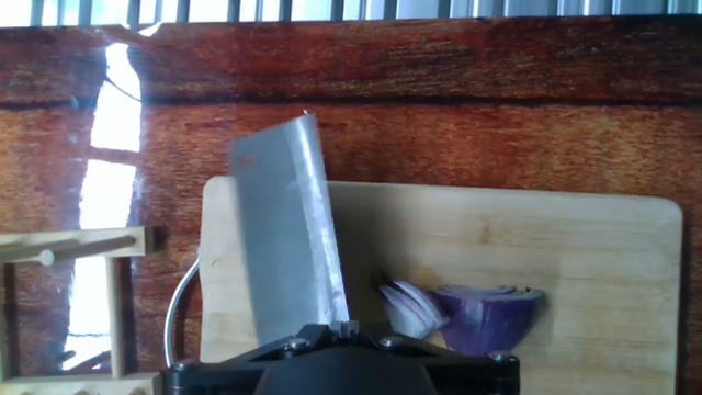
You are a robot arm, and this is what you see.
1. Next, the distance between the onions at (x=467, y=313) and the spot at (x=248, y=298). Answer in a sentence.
As the crow flies, the onions at (x=467, y=313) to the spot at (x=248, y=298) is 154mm.
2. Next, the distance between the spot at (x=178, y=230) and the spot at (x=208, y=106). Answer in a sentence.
As the crow flies, the spot at (x=178, y=230) to the spot at (x=208, y=106) is 98mm.
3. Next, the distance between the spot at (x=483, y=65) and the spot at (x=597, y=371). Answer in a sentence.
As the crow flies, the spot at (x=483, y=65) to the spot at (x=597, y=371) is 229mm.
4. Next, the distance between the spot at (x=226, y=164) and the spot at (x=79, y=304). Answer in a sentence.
As the crow flies, the spot at (x=226, y=164) to the spot at (x=79, y=304) is 157mm.
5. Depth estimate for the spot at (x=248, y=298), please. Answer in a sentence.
From the viewpoint of this photo, the spot at (x=248, y=298) is 357mm away.
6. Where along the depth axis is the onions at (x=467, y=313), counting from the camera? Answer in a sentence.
The distance between the lens and the onions at (x=467, y=313) is 320mm.
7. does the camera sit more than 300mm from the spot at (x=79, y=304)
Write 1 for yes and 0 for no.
1
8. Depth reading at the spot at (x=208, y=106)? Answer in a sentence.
The range from the camera to the spot at (x=208, y=106) is 380mm.
